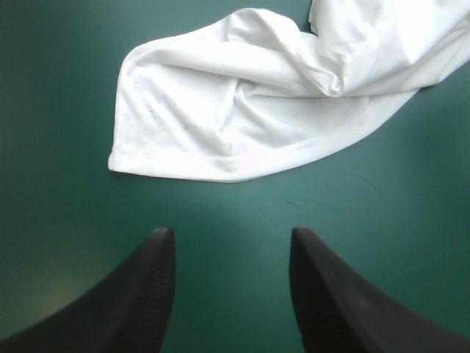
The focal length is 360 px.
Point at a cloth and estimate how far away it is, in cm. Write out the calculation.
Pixel: (245, 97)
Endpoints: (115, 110), (457, 68)
Size in pixels = sqrt((457 - 115)^2 + (110 - 68)^2) = 345 px
Actual size ≈ 33.2 cm
Distance from the camera = focal length * actual size / size in pixels = 360 * 33.2 / 345 = 34.6 cm
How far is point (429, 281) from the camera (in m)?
0.33
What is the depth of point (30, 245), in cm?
32.1
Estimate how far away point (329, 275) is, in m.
0.09
